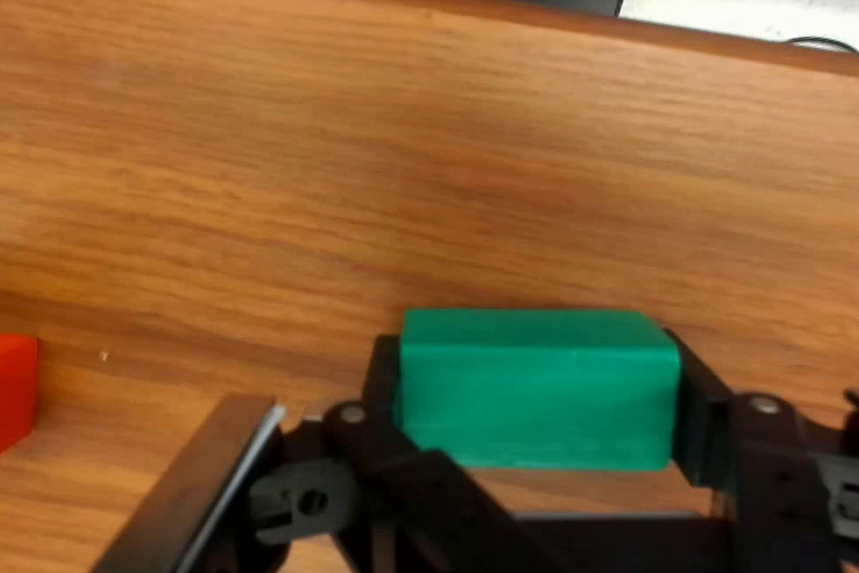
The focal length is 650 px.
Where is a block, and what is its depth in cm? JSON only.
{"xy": [538, 404], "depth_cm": 15.3}
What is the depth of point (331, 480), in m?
0.115
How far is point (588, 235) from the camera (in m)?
0.176
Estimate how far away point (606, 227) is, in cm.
17.6
